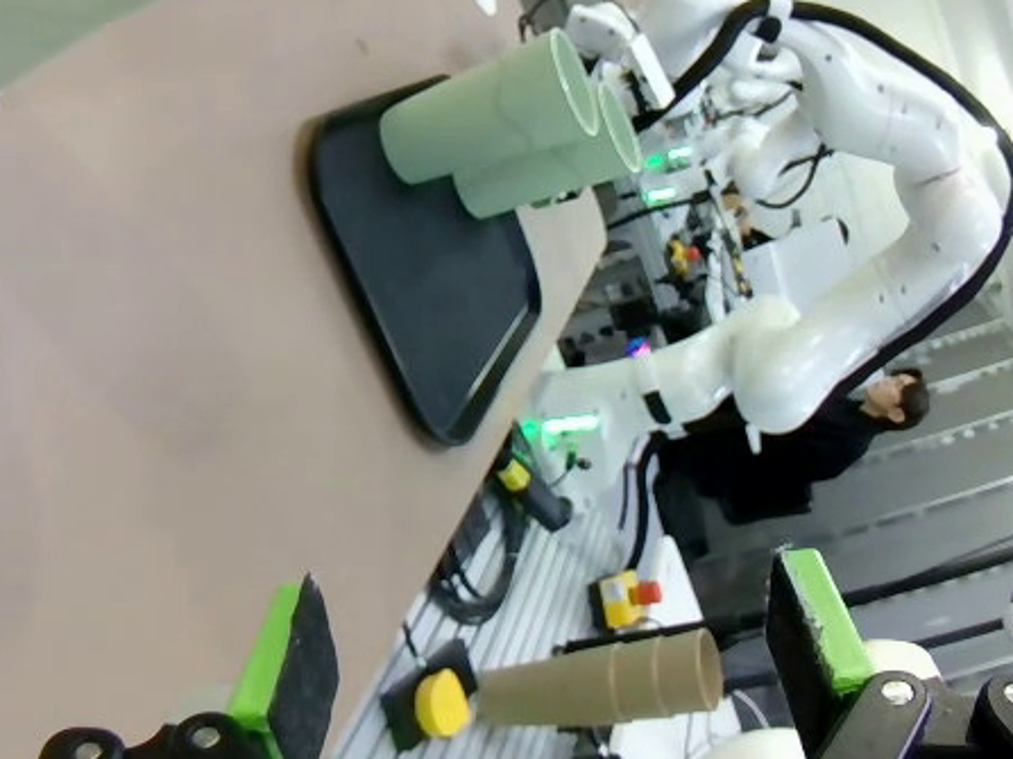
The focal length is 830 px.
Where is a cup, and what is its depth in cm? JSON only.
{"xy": [529, 100], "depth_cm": 59.1}
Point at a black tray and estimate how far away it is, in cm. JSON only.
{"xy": [443, 277], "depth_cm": 68.6}
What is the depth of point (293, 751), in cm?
10.3
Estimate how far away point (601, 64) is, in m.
0.820
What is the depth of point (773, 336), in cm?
102.8
